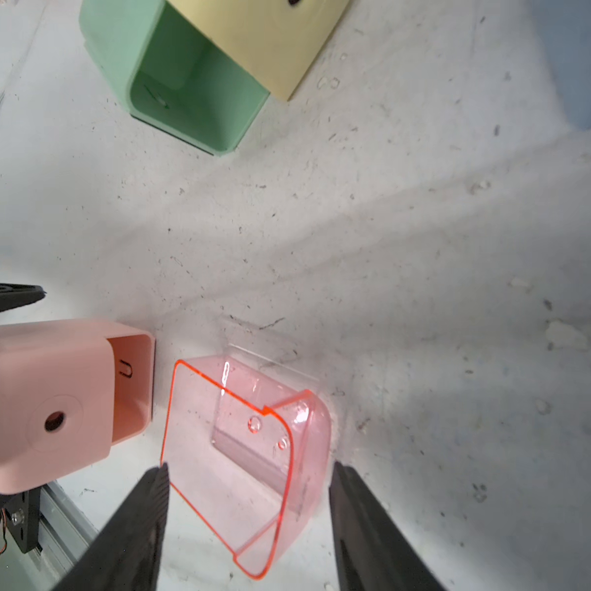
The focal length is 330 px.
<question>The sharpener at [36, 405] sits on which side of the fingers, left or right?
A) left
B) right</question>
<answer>A</answer>
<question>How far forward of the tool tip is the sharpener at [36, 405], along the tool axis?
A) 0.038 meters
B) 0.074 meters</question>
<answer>A</answer>
